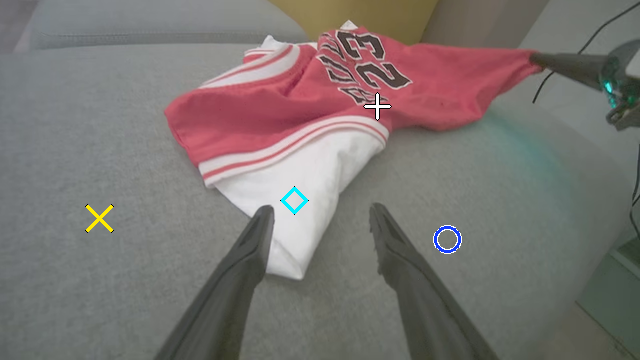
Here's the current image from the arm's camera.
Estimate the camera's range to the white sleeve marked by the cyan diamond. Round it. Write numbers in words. fifteen centimetres
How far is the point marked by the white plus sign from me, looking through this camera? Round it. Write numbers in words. twenty centimetres
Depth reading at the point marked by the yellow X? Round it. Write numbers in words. thirteen centimetres
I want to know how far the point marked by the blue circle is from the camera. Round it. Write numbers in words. eighteen centimetres
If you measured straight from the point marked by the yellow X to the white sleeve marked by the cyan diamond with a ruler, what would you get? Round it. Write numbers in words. eleven centimetres
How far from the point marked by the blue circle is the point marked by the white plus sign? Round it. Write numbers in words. twelve centimetres
